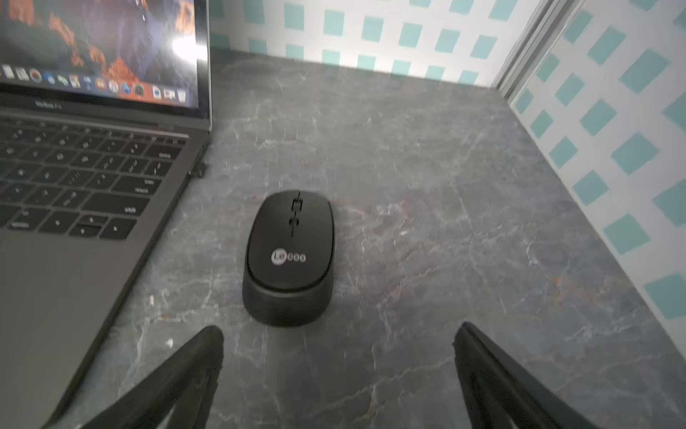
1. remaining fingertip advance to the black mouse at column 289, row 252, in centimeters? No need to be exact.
For the fingertips to be even with the black mouse at column 289, row 252, the arm must advance 6cm.
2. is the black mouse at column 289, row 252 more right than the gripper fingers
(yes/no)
no
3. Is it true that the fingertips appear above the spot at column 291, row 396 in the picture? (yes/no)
Yes.
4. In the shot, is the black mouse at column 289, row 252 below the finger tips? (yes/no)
No.
